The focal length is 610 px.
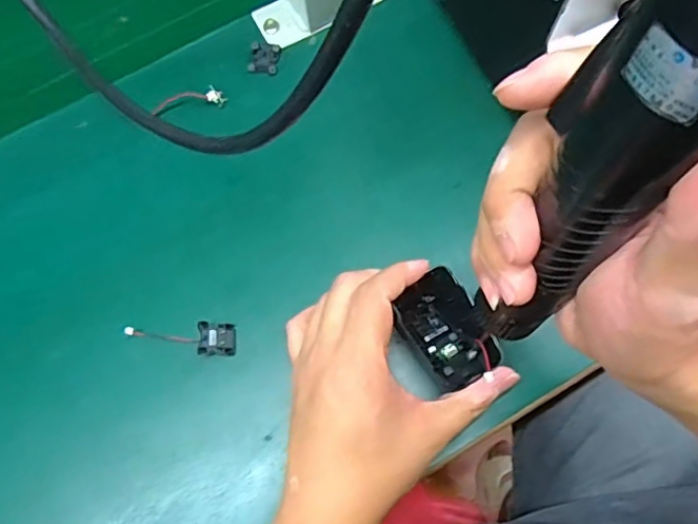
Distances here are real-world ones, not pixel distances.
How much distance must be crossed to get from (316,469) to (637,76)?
250 mm

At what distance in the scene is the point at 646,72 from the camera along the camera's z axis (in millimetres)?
150

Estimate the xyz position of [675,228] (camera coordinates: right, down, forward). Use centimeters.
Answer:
(9.4, -1.0, 17.6)

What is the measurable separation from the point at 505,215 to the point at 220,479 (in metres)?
0.253

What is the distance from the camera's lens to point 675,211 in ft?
0.571

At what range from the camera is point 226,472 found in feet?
1.231

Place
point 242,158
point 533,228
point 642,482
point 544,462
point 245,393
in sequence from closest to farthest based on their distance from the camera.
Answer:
point 533,228 → point 245,393 → point 242,158 → point 642,482 → point 544,462

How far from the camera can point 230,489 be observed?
372 mm

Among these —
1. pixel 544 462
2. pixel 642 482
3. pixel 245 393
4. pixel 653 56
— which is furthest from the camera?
pixel 544 462

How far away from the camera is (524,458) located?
1.834ft

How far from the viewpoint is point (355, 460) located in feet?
1.036

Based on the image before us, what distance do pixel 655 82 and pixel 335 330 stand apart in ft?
0.725

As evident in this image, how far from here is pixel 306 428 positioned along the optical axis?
0.334 meters

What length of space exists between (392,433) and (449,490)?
785 millimetres

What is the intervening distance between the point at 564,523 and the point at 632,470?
0.221 feet

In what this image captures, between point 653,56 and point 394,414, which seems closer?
point 653,56

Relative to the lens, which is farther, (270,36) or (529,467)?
(529,467)

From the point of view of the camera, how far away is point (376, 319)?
1.074 ft

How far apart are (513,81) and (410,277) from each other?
0.556 feet

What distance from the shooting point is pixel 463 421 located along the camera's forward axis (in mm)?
343

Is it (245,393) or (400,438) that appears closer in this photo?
(400,438)

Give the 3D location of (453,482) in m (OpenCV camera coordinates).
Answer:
(0.177, 0.374, 1.039)

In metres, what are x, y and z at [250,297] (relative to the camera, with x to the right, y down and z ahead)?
(-0.066, 0.024, 0.406)
